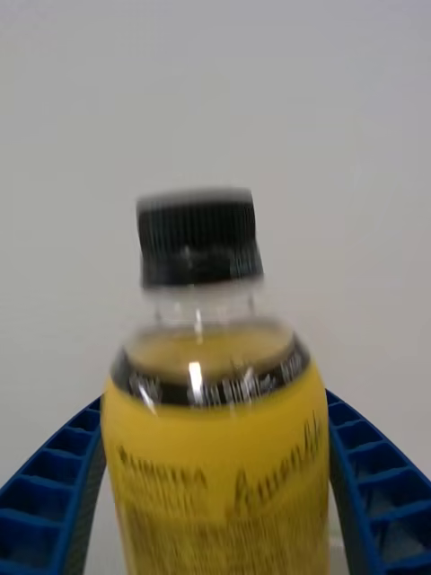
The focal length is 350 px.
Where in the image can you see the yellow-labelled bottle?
(216, 431)

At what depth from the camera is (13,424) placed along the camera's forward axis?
10.12 inches
